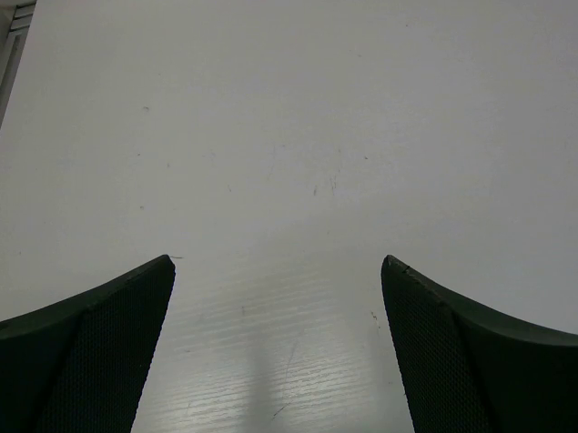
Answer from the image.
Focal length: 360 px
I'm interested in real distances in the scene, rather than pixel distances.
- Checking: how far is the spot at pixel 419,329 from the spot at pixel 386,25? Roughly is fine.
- Approximately 35 centimetres.
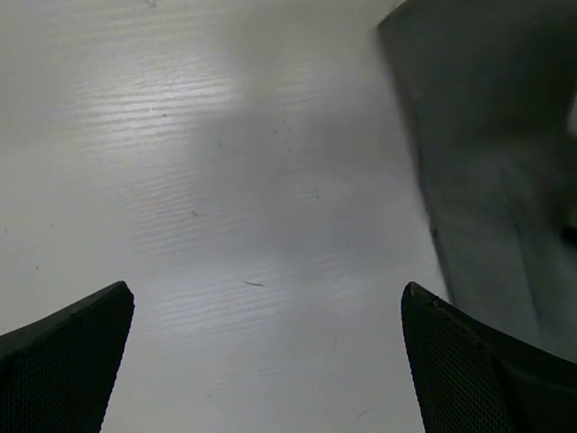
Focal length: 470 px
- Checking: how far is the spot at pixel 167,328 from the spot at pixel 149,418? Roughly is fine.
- Approximately 7 centimetres.
